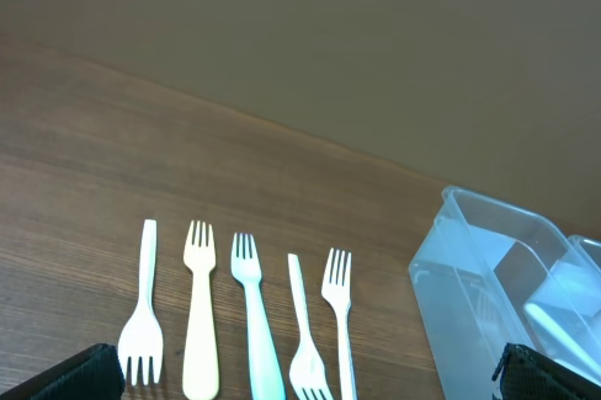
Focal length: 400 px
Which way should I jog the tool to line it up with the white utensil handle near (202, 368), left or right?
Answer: It's left for the white utensil handle near (202, 368).
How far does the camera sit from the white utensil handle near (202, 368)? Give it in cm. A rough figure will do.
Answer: Approximately 26 cm.
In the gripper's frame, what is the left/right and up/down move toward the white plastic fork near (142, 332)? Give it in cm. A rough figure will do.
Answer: To line the gripper up with the white plastic fork near (142, 332) in its own frame, it should move 11 cm left and 11 cm down.
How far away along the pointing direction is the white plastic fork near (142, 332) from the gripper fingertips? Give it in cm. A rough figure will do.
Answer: Approx. 13 cm.
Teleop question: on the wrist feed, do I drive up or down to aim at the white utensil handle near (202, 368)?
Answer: Shift down, then it points at the white utensil handle near (202, 368).
